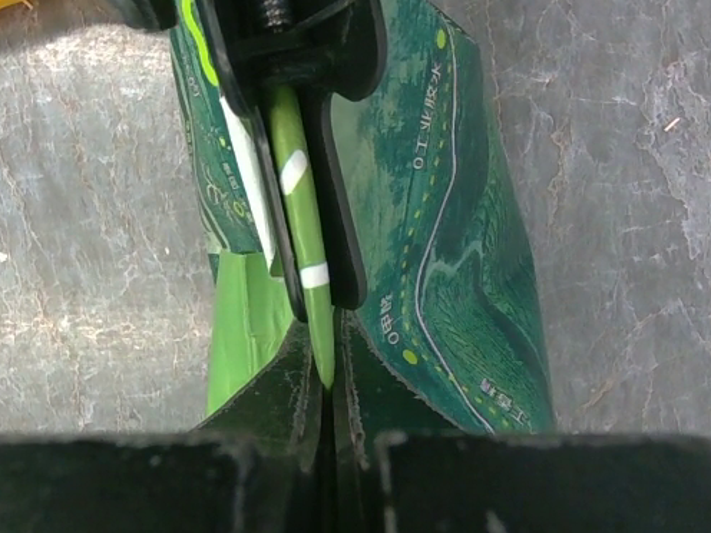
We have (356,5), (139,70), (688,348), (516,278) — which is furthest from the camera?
(688,348)

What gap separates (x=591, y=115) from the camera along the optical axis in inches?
11.81

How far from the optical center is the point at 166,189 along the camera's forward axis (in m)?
0.280

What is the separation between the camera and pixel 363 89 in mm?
88

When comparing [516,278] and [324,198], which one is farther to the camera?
[516,278]

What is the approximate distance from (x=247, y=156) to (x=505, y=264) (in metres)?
0.132

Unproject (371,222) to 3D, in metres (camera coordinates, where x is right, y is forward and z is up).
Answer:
(0.004, 0.154, 0.011)

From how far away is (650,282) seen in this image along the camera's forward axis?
0.311 m

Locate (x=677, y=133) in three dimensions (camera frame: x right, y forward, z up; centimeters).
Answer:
(15.8, 30.6, 6.6)

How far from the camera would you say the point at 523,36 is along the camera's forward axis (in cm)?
29.3

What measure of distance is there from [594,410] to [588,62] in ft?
0.562

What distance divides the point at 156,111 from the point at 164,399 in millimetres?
133

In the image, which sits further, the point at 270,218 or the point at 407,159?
the point at 407,159

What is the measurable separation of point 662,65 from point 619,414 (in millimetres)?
174

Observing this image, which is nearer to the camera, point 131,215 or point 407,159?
point 407,159

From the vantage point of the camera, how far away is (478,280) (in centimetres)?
19.7

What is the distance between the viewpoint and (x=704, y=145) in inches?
12.11

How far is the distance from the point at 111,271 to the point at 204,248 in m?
0.044

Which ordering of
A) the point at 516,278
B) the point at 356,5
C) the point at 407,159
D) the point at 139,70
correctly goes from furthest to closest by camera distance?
the point at 139,70
the point at 516,278
the point at 407,159
the point at 356,5

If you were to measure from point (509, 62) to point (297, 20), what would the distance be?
230 millimetres

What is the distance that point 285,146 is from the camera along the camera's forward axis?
0.095m

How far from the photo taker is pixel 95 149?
0.902 ft

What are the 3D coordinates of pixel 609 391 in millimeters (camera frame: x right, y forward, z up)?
(127, 313, -62)
